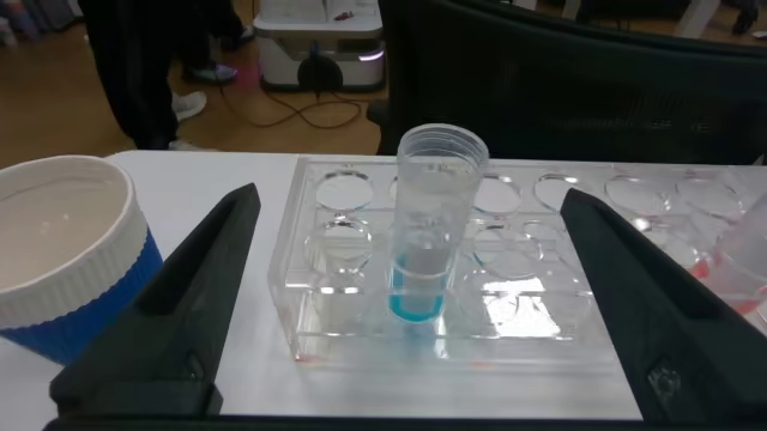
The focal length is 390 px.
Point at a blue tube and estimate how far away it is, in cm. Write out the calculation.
Pixel: (434, 228)
Endpoints: (394, 211), (464, 234)
Size in pixels = sqrt((464 - 394)**2 + (234 - 211)**2) = 74 px
True size ~ 2.8 cm
Depth = focal length * true size / size in pixels = 390 * 2.8 / 74 = 14.8 cm
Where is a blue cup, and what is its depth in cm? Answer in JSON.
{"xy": [60, 269], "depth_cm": 12.9}
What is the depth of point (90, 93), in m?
1.786
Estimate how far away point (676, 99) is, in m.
0.305
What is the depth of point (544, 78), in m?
0.341
